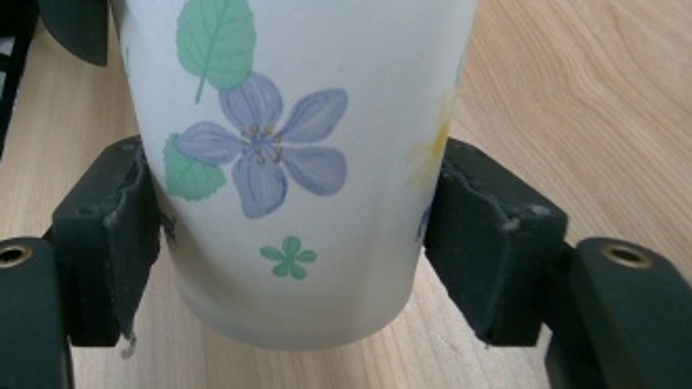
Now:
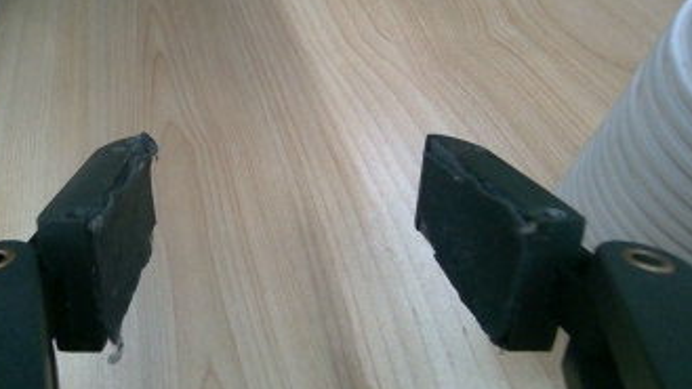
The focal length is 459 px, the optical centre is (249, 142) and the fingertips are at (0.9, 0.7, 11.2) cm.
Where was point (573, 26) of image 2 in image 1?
[675, 87]
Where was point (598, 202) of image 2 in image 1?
out of view
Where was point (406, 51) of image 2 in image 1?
[474, 106]
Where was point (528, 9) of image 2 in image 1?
[618, 64]
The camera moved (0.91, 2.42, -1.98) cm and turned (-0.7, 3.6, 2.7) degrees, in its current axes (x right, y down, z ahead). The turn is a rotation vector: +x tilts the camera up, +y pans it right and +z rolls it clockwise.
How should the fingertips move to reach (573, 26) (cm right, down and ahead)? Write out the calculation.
In image 1: (675, 87)
Lens distortion: small
Corrected for the turn = (675, 87) rotated by (0.7, -3.6, -2.7) degrees = (622, 66)
Shift in x = 622 - 573 = 49 px
Pixels from centre = 622 - 249 = 373 px
Depth = (focal length * move right - pixels from centre * move ahead) / shift = (459 * 0.91 - 373 * (-1.98)) / 49 = (417.69 - (-738.54)) / 49 = 1156.23 / 49 = 23.6 cm
Right of the camera ~ 16.8 cm
Down from the camera ~ -6.1 cm
Offset = (right, down, depth) - fingertips = (16.8, -6.1, 23.6) - (0.9, 0.7, 11.2) = (15.9, -6.8, 12.4) cm
Is that point where the fingertips would close? no
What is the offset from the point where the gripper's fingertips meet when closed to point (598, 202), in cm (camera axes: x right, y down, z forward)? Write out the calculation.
In image 1: out of view, so can't triangulate
Depth ~ 12.5 cm
Right of the camera = (x - centre x) * depth / focal length = (598 - 249) * 12.5 / 459 = 9.5 cm
Down from the camera = (y - centre y) * depth / focal length = (202 - 142) * 12.5 / 459 = 1.6 cm
Offset = (right, down, depth) - fingertips = (9.5, 1.6, 12.5) - (0.9, 0.7, 11.2) = (8.6, 0.9, 1.3) cm
Is that point where the fingertips would close? no
